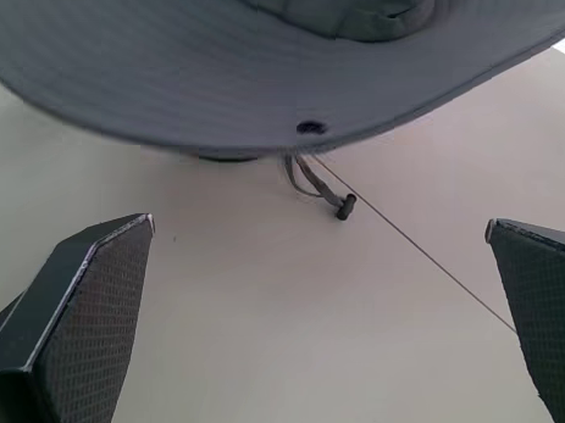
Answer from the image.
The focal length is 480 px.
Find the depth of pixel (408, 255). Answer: Approximately 34.1 centimeters.
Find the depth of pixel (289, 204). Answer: Approximately 34.4 centimeters.
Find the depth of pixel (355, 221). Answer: Approximately 35.1 centimeters.
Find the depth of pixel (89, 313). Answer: Approximately 6.9 centimeters.
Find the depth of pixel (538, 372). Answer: Approximately 8.7 centimeters.
